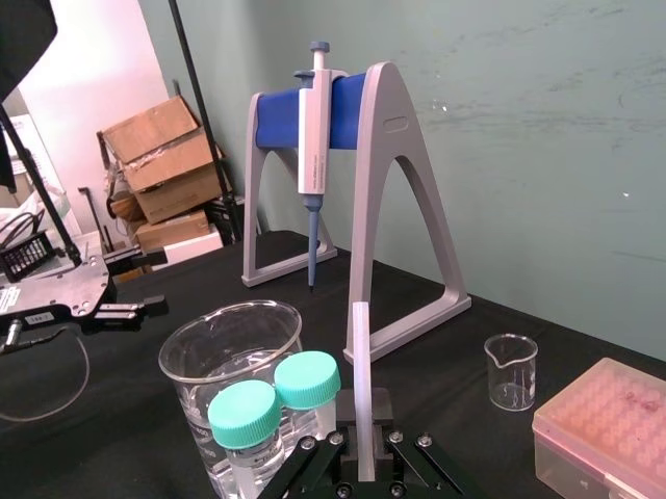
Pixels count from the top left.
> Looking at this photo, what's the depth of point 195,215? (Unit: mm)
~1813 mm
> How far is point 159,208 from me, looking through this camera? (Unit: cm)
~180.1 cm
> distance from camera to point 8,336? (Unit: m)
~0.349 m
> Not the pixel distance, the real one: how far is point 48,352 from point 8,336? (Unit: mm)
~240 mm
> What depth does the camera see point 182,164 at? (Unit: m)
~1.733 m
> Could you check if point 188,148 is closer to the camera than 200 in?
Yep
